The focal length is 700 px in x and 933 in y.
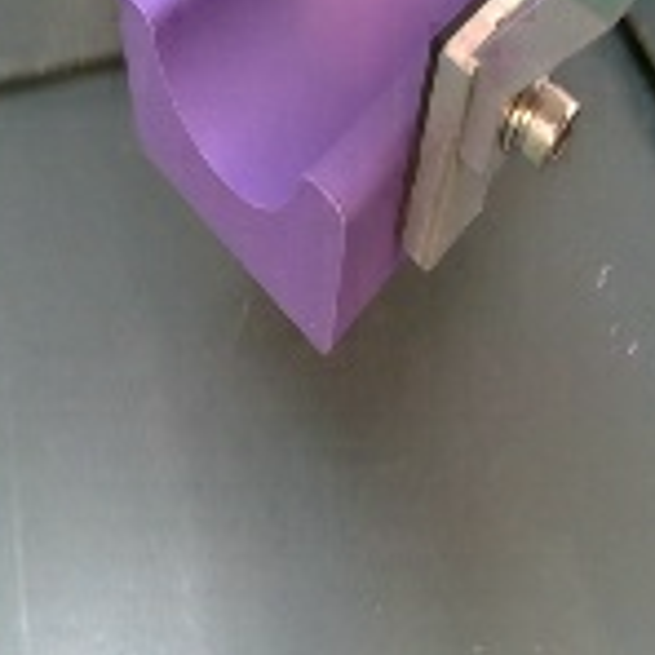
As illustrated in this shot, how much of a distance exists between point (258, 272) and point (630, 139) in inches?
7.16

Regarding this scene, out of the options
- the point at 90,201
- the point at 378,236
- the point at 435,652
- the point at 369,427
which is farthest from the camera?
the point at 90,201

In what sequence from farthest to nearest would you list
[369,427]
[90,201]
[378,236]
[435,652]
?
[90,201], [369,427], [435,652], [378,236]

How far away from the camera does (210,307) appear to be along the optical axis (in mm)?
225

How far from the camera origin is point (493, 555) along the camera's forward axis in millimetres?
204

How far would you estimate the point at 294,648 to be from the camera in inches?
7.48

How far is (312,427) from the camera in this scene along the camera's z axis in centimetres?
21.3

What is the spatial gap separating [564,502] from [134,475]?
0.411 feet

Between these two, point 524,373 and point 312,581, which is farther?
point 524,373

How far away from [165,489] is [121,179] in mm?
88

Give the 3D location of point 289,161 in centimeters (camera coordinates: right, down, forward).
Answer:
(-0.8, -2.7, 14.8)

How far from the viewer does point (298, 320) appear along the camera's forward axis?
146 mm

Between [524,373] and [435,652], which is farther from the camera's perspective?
[524,373]

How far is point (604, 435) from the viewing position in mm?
221

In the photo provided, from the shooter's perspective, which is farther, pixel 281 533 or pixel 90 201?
pixel 90 201

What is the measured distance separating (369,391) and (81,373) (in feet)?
0.293

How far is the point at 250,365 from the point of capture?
0.218 metres

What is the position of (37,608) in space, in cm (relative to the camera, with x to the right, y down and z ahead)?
(-7.8, 5.7, 18.6)

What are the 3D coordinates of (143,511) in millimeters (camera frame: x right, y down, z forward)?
(-53, 39, 199)

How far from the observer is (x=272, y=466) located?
0.681 feet

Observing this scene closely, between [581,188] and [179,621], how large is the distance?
0.177 meters

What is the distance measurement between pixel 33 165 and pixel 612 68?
227 millimetres

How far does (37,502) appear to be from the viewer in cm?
19.7
